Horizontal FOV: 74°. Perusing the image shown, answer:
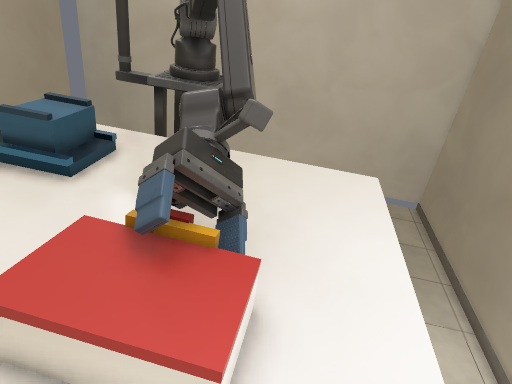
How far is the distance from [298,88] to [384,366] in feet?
7.039

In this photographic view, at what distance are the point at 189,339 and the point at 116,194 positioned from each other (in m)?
0.362

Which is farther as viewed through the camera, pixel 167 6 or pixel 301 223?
pixel 167 6

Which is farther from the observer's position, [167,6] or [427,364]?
[167,6]

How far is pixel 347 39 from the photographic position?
2.100 meters

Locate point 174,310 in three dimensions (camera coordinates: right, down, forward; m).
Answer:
(-0.065, 0.094, 0.269)

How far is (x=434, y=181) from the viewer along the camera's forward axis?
2.199m

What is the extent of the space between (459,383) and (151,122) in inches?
94.59

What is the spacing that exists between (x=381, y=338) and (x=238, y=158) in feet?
1.565

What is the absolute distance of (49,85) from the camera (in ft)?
7.019

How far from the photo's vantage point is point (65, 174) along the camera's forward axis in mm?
575

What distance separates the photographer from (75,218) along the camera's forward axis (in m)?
0.476

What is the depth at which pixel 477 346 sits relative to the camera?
4.552 feet

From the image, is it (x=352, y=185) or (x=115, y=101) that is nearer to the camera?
(x=352, y=185)

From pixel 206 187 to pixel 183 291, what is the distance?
11.5cm

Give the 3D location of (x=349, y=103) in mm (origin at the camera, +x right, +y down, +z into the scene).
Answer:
(627, -594, 2267)

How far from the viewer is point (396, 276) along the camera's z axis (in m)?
0.455

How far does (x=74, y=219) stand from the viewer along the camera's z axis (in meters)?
0.473

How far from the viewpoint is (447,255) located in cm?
183.1

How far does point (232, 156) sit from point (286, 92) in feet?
5.567

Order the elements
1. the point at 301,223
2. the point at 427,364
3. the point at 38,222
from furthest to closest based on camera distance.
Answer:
the point at 301,223
the point at 38,222
the point at 427,364

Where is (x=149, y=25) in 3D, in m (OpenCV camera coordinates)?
(-0.719, -1.125, 2.282)

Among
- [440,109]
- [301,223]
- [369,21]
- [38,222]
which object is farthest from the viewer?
[440,109]
